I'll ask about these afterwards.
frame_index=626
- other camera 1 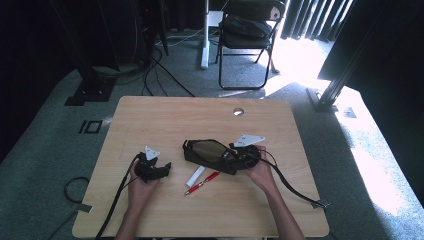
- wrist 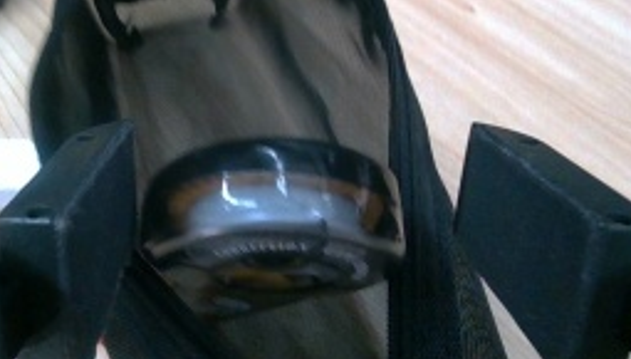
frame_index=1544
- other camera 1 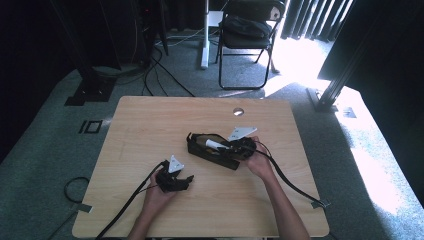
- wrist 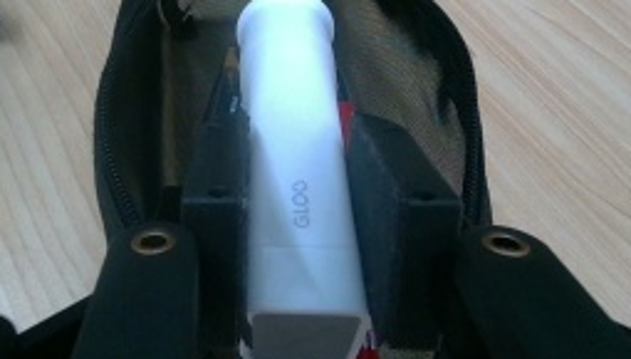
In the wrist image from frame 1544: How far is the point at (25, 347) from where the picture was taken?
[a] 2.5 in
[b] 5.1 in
a
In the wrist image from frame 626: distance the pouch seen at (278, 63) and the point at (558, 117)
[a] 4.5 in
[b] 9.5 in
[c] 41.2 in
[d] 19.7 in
a
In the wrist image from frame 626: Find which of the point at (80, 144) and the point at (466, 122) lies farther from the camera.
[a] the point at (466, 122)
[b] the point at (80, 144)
a
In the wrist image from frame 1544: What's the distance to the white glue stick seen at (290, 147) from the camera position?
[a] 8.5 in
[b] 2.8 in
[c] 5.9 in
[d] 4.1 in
d
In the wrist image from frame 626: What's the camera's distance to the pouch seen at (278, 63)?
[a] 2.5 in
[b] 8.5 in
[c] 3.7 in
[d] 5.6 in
b
